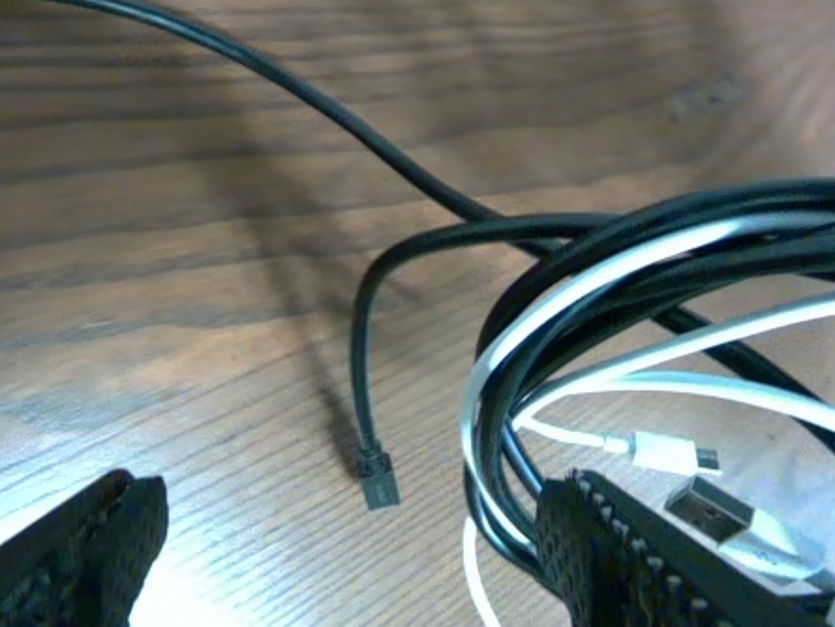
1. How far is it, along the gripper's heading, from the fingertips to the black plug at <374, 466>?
0.078m or so.
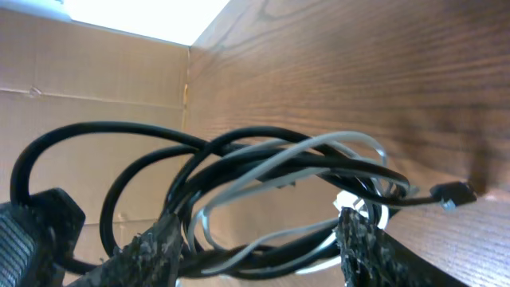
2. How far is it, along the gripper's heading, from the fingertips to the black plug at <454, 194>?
0.067m or so.
